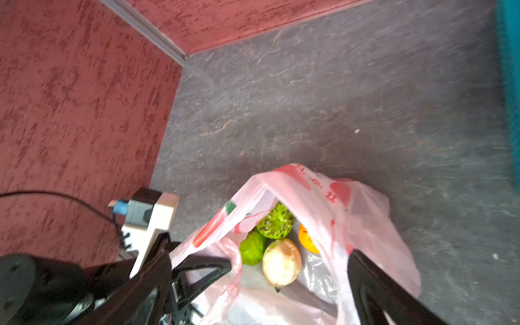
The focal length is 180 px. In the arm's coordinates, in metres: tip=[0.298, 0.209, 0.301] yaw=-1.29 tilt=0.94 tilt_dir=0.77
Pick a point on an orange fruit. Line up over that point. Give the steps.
Orange fruit: at (307, 246)
Where the gripper would land: (342, 233)
Gap right in the picture ≈ -0.056 m
Gap up in the picture ≈ -0.020 m
Picture right, in the arm's axes = (cos(yaw), sin(yaw)) = (cos(-1.29), sin(-1.29)) = (0.277, -0.961)
Picture up, in the arm's axes = (-sin(yaw), cos(yaw)) = (0.961, 0.277)
Move = gap right * picture right + gap up * picture up = -0.056 * (0.277, -0.961) + (-0.020) * (0.961, 0.277) = (-0.035, 0.048) m
Target = tip + move = (0.298, 0.209) + (-0.035, 0.048) = (0.263, 0.257) m
Distance to move = sqrt((-0.035)^2 + 0.048^2) = 0.059 m
Lined up to begin with (within 0.02 m)? 0.059 >= 0.02, so no
